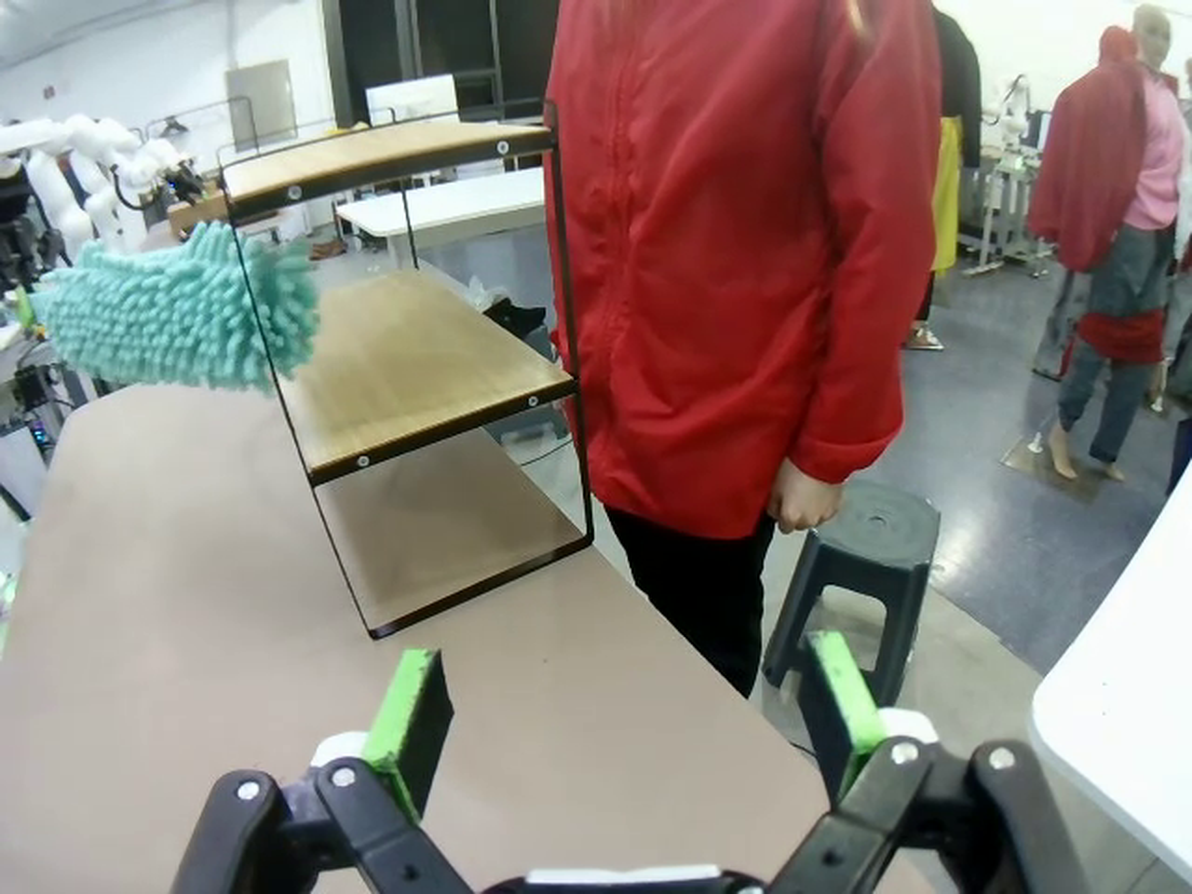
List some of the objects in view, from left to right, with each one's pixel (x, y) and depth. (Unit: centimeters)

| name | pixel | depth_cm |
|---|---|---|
| cardboard box | [183, 216] | 205.0 |
| white table | [183, 617] | 52.1 |
| white monitor | [436, 95] | 500.2 |
| white table | [462, 209] | 187.4 |
| red jacket | [749, 183] | 48.5 |
| dark gray plastic stool | [881, 544] | 117.1 |
| red jacket | [1092, 161] | 139.7 |
| white table | [1112, 714] | 37.0 |

